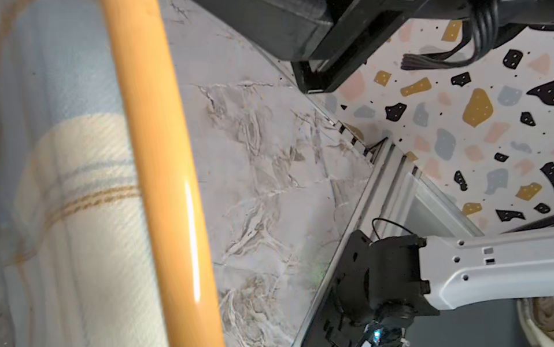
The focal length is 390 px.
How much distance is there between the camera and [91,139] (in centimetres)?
15.5

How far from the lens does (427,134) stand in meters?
0.699

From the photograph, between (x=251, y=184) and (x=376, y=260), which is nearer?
(x=376, y=260)

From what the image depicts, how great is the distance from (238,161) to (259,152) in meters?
0.040

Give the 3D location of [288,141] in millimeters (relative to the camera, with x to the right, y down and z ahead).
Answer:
(16, -46, 609)

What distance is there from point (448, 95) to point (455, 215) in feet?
0.785

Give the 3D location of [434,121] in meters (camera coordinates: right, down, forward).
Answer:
(0.266, -0.083, 0.678)

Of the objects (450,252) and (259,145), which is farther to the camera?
(259,145)

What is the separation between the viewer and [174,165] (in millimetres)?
71

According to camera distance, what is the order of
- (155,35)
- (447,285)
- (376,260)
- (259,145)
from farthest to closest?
(259,145) > (376,260) > (447,285) > (155,35)

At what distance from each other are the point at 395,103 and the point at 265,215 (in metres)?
0.315

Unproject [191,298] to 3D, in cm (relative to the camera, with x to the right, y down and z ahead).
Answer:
(-1.6, 2.1, 7.1)

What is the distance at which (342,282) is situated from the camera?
0.529 m

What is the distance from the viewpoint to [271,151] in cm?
58.5

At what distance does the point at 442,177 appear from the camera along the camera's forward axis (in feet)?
2.434

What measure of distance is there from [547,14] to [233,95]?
0.477m

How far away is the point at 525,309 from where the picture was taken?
733 mm

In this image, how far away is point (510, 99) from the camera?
0.606m

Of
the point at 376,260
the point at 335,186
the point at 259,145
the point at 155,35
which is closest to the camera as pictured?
the point at 155,35

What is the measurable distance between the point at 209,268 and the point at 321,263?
49.7cm

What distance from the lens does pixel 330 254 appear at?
1.865 ft

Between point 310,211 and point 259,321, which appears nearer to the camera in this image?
point 259,321

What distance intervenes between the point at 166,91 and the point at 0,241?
38.1cm
